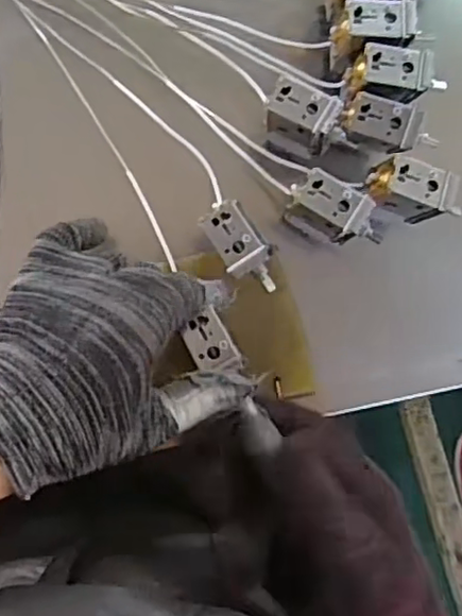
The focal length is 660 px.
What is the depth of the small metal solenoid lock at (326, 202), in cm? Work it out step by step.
Endpoints: (291, 190), (381, 237)
Real size ≈ 5.7 cm
Size in pixels = √((381 - 291)² + (237 - 190)²) = 102 px
Depth = focal length × real size / size in pixels = 660 × 5.7 / 102 = 36.9 cm
